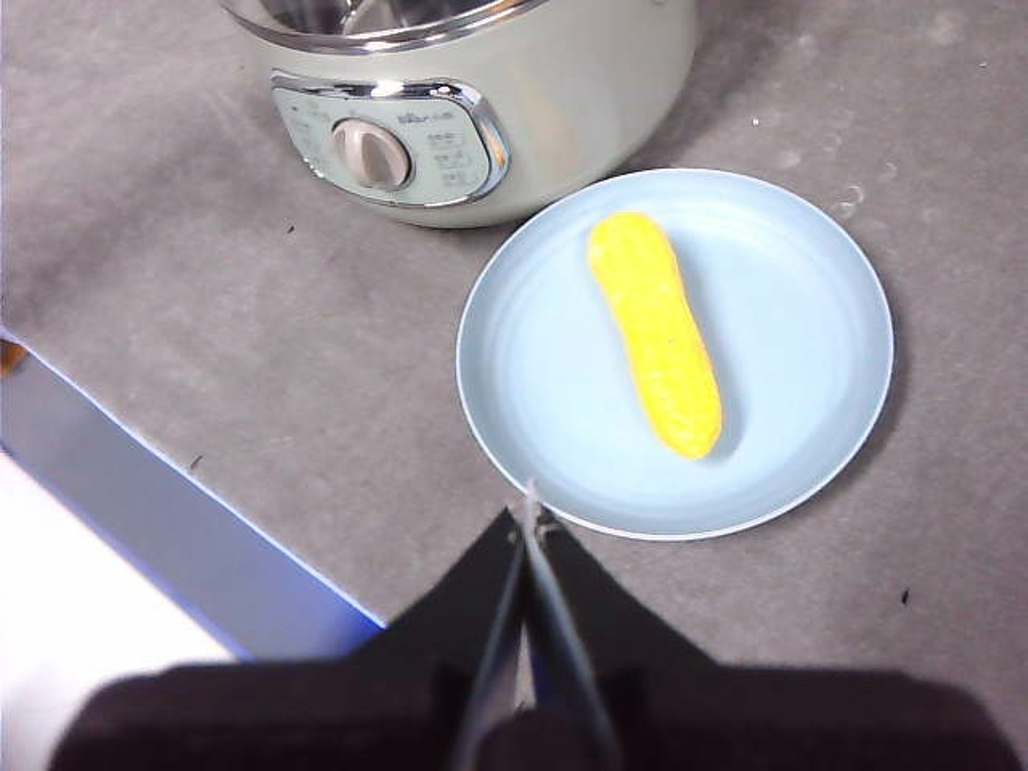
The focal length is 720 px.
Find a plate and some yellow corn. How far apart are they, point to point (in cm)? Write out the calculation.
Plate: pixel (787, 297), depth ≈ 35.7 cm
Yellow corn: pixel (633, 264), depth ≈ 34.4 cm
Difference across the image ≈ 7.9 cm
Depth difference = 35.7 - 34.4 = 1.3 cm
Distance = √(difference across the image² + depth difference²) = √(7.9² + 1.3²) = 8.0 cm
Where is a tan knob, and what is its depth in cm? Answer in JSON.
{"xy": [370, 148], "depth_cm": 34.8}
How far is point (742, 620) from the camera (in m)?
0.30
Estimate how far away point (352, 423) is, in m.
0.38
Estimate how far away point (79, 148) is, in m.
0.54
